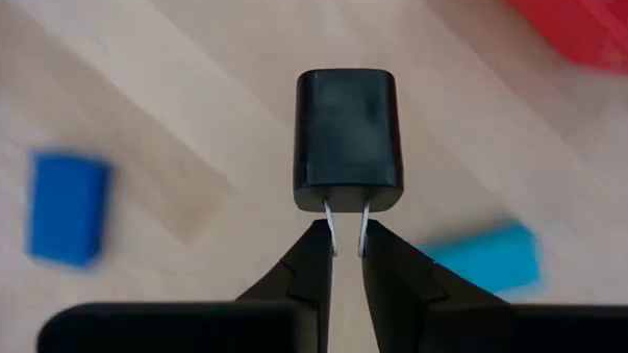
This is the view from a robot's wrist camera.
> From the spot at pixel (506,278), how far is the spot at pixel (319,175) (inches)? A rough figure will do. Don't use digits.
six inches
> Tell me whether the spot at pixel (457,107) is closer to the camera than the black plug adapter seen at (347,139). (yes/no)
no
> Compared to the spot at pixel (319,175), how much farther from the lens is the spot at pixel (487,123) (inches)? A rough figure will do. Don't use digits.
three inches
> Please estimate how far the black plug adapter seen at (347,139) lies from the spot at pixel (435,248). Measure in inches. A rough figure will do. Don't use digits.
five inches
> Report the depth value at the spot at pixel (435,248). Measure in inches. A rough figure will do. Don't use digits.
seven inches
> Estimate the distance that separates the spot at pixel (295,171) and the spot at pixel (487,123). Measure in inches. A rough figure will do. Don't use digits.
five inches
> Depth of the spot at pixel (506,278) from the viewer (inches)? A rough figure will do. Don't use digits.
seven inches
